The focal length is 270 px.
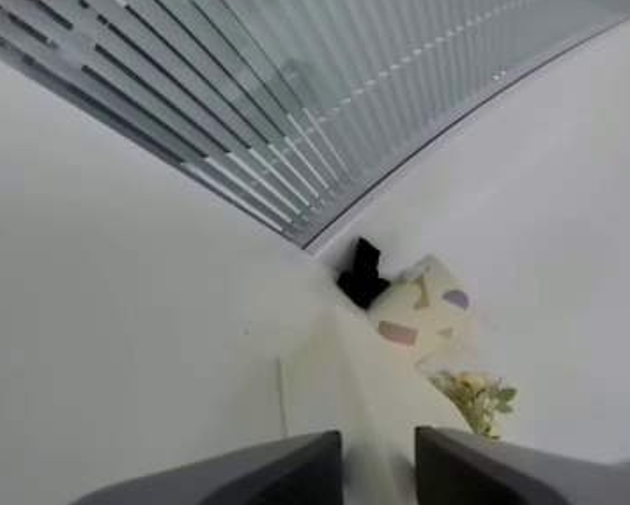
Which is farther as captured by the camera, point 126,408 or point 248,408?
point 248,408

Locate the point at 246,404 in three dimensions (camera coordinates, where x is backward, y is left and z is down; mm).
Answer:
(-132, 40, 82)

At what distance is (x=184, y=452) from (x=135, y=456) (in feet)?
0.07

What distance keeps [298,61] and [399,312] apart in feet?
1.41

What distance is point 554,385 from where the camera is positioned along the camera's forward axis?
0.40 m

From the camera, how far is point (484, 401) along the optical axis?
37.3 centimetres

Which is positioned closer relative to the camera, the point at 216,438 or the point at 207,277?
the point at 216,438

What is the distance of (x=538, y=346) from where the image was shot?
45.0 cm

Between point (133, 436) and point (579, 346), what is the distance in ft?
2.44

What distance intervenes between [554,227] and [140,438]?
0.80m

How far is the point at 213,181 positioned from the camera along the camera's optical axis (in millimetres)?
380

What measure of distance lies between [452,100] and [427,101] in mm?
66

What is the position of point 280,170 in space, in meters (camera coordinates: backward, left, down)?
(-0.424, 0.055, -0.127)

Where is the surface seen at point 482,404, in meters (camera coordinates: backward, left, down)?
(-0.372, -0.301, 0.273)

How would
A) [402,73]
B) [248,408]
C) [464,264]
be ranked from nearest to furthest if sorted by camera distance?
[248,408] < [402,73] < [464,264]

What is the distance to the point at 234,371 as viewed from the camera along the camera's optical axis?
5.79 inches

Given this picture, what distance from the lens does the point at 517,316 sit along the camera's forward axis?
500 millimetres

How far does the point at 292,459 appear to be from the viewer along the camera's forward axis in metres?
0.06

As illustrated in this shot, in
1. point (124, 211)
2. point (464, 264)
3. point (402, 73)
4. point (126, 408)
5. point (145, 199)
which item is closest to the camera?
point (126, 408)

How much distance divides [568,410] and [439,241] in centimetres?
53.1

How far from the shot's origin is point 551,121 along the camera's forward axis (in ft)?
1.75

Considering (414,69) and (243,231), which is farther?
(414,69)

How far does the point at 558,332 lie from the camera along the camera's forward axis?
435 mm
